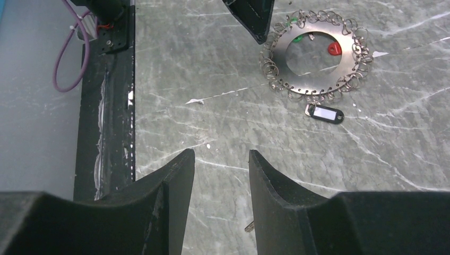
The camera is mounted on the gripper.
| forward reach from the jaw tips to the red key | 0.25 m. |
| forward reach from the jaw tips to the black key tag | 0.15 m. |
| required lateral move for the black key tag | Right. |
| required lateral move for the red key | Right. |
